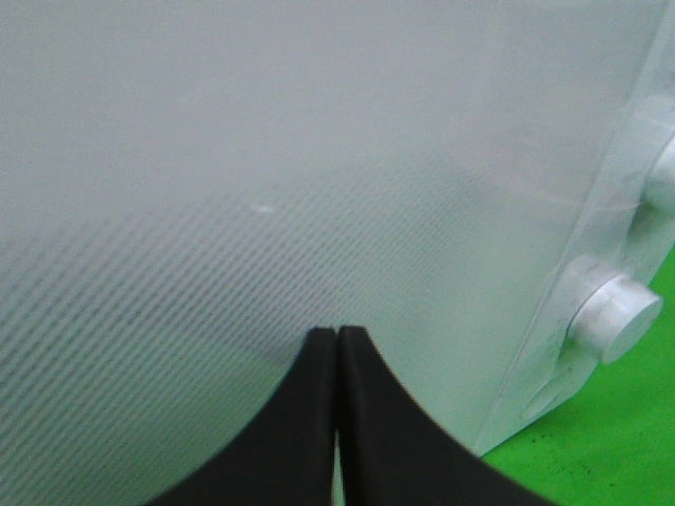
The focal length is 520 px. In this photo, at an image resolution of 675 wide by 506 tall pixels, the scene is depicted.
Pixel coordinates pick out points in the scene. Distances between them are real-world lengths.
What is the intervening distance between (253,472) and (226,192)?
0.055 m

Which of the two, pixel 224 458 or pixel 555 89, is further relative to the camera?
pixel 555 89

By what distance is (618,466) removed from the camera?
0.932 ft

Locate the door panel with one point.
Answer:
(265, 158)

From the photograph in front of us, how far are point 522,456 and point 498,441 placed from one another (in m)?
0.030

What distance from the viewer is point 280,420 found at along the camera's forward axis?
0.261 ft

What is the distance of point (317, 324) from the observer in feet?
0.440

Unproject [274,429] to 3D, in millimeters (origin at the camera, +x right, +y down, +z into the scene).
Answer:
(-9, 29, 77)

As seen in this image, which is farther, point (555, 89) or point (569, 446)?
point (569, 446)

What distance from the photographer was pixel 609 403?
315mm

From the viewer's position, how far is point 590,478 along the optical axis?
0.278 m

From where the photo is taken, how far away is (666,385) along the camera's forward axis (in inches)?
12.93

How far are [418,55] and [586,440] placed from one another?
0.267 m

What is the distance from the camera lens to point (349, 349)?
103mm

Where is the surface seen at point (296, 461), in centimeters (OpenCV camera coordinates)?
(-0.5, 3.0, 6.8)

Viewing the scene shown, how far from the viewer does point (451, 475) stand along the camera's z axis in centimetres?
6.4

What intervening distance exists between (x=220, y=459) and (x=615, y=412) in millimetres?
311

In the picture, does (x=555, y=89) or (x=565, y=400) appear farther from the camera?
(x=565, y=400)
